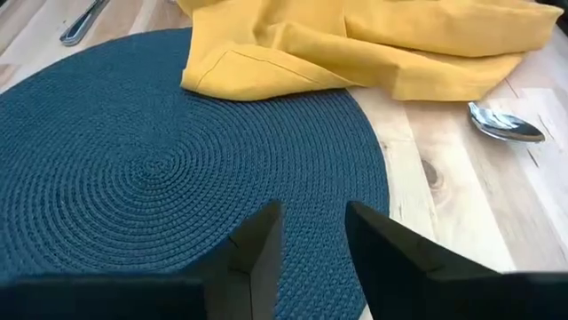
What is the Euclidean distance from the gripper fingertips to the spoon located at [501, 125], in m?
0.240 m

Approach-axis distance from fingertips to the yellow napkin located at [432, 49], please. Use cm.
23.1 cm

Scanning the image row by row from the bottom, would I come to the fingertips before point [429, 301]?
no

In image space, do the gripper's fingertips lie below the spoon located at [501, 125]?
yes

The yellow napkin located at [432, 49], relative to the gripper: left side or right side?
right

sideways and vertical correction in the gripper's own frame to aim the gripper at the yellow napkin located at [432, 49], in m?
right by 0.146 m, up by 0.062 m

